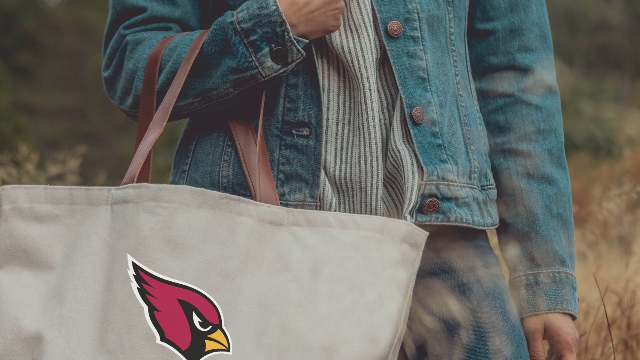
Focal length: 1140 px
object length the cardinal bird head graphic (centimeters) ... 13.2
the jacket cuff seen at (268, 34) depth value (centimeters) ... 120.5
